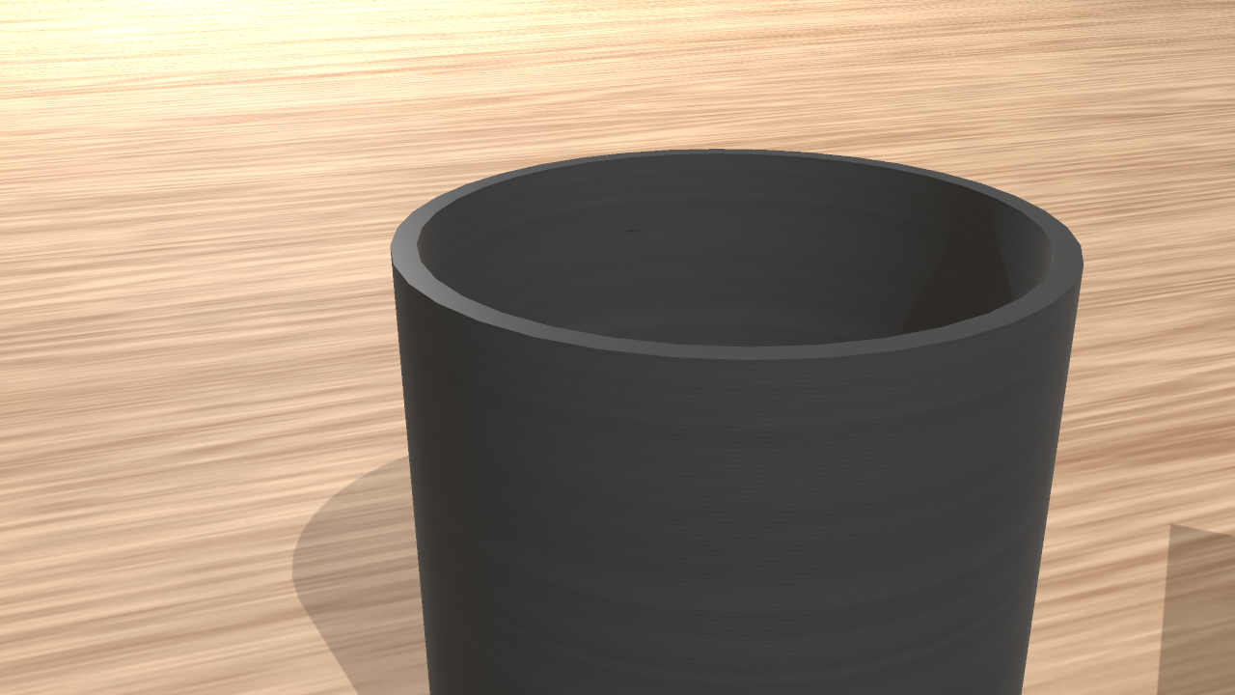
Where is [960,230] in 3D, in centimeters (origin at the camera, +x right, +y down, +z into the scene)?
(4.6, -1.6, 16.1)

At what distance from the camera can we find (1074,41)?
29.96 inches

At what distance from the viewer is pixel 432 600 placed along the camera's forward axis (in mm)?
143

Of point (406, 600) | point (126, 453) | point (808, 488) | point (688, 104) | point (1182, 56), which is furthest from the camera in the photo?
point (1182, 56)

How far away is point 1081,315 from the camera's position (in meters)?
0.33

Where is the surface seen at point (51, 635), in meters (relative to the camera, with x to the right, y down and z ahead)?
(-0.094, 0.048, 0.200)

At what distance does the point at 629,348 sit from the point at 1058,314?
45 mm

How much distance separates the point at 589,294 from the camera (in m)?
0.18

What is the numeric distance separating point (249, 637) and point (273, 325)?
0.14 metres

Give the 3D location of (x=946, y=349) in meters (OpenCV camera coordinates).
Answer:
(0.030, 0.000, 0.110)

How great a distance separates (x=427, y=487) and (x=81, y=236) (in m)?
0.32

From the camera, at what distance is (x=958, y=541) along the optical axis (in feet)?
0.40

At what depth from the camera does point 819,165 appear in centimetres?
17.4

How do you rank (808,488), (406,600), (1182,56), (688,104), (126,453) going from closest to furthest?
1. (808,488)
2. (406,600)
3. (126,453)
4. (688,104)
5. (1182,56)

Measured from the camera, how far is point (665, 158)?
0.18 metres

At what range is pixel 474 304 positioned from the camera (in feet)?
0.40

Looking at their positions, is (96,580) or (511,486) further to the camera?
(96,580)

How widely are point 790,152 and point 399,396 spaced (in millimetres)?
139

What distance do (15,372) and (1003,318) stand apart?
0.865 feet

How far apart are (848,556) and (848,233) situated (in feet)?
0.23

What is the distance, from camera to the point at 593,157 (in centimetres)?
17.5

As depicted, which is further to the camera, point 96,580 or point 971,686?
point 96,580
